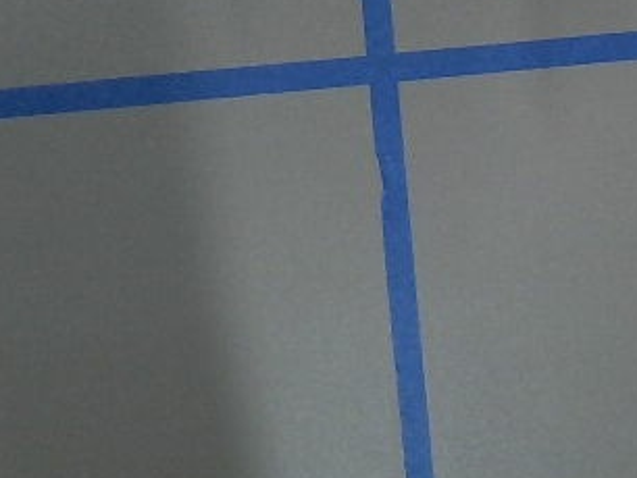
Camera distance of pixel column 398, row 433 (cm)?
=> About 35.4 centimetres
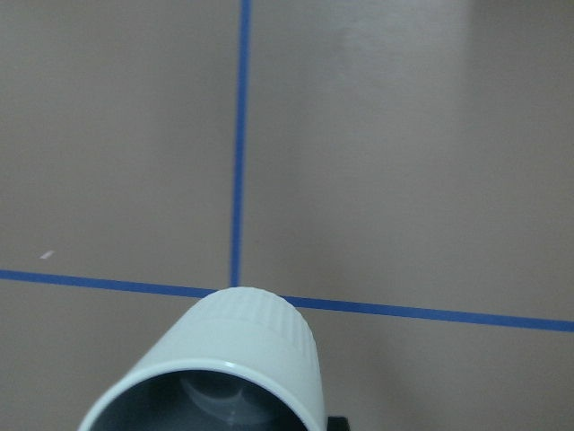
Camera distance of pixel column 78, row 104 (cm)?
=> About 42.4 centimetres
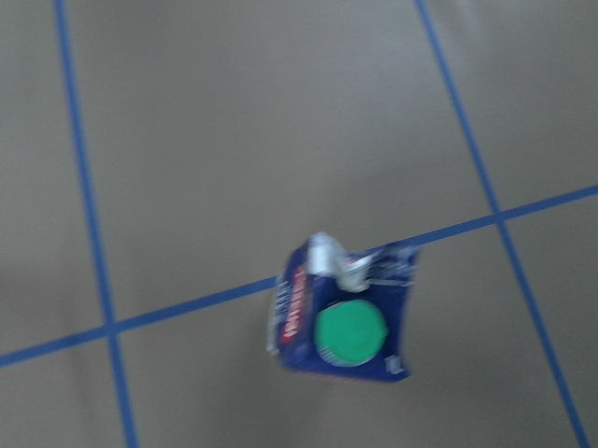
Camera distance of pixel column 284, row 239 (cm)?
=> About 43.4 centimetres
